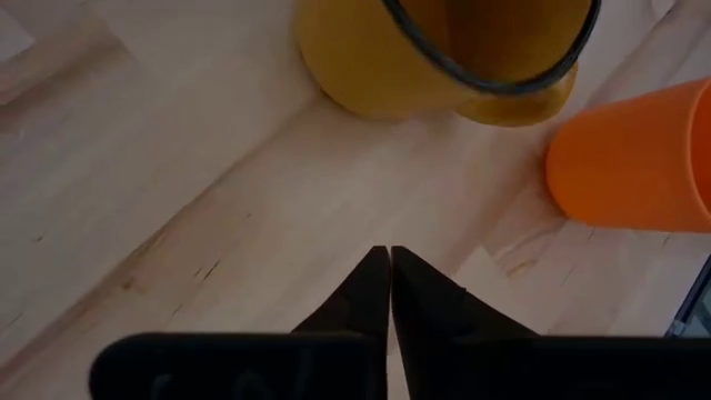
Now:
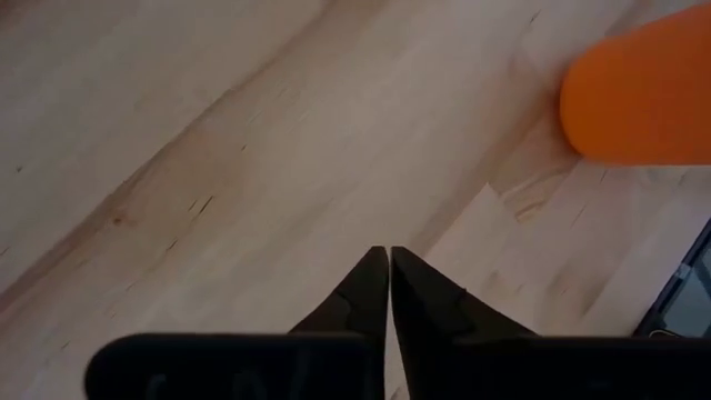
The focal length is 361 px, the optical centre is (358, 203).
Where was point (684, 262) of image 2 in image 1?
[677, 318]
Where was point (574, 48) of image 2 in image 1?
[556, 117]
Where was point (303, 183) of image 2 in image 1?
[305, 248]
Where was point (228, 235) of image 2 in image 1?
[231, 298]
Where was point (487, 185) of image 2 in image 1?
[479, 245]
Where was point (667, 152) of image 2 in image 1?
[645, 219]
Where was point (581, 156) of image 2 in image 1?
[567, 217]
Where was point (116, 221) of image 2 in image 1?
[125, 288]
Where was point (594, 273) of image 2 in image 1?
[588, 330]
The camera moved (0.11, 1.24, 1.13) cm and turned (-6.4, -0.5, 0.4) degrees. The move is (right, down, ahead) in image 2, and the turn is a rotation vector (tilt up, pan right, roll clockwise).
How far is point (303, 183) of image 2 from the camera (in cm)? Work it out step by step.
Match in image 1: (305, 248)
Lens distortion: small
With the camera's turn undone = (305, 248) rotated by (6.4, 0.5, -0.4) degrees = (309, 208)
Parallax in y = 208 - 183 = 25 px
Pixels from centre = 208 - 203 = 5 px
Depth = (focal length * move down - pixels from centre * move ahead) / parallax = (361 * 1.24 - 5 * 1.13) / 25 = (447.64 - 5.65) / 25 = 441.99 / 25 = 17.7 cm
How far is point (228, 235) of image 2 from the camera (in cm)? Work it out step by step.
Match in image 1: (231, 298)
Lens distortion: small
With the camera's turn undone = (231, 298) rotated by (6.4, 0.5, -0.4) degrees = (238, 257)
Parallax in y = 257 - 235 = 22 px
Pixels from centre = 257 - 203 = 54 px
Depth = (focal length * move down - pixels from centre * move ahead) / parallax = (361 * 1.24 - 54 * 1.13) / 22 = (447.64 - 61.02) / 22 = 386.62 / 22 = 17.6 cm
